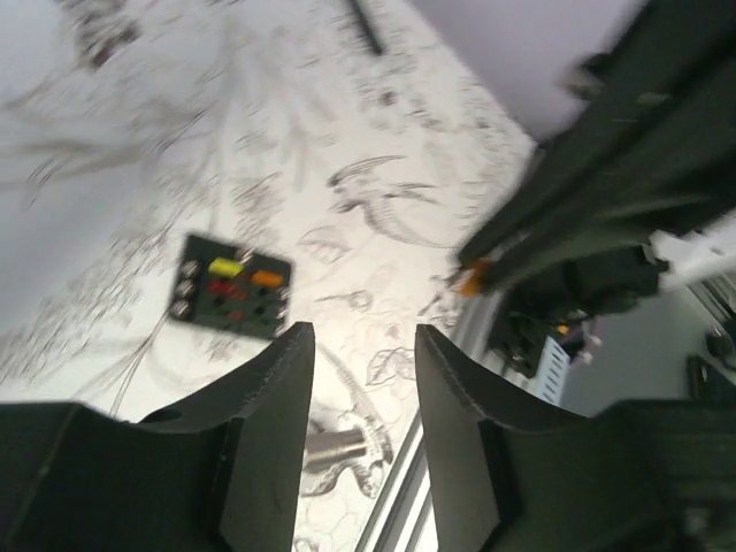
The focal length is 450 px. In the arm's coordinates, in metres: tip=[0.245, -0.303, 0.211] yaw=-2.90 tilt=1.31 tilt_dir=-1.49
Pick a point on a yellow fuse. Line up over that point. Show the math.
Yellow fuse: at (223, 267)
Going straight down, the gripper lands at: (209, 398)
Offset right in the picture ≈ -0.008 m (as if seen from straight overhead; perspective puts the point's pixel right of the landing spot)
Offset up in the picture ≈ 0.086 m
Picture right, in the arm's axes = (cos(yaw), sin(yaw)) = (cos(-2.90), sin(-2.90)) = (-0.971, -0.239)
Picture up, in the arm's axes = (-sin(yaw), cos(yaw)) = (0.239, -0.971)
Move = offset right * picture right + offset up * picture up = -0.008 * (-0.971, -0.239) + 0.086 * (0.239, -0.971) = (0.028, -0.082) m
Target = tip + move = (0.245, -0.303) + (0.028, -0.082) = (0.273, -0.385) m
Distance to move = sqrt(0.028^2 + (-0.082)^2) = 0.087 m
Already lined up (within 0.02 m)? 0.087 >= 0.02, so no
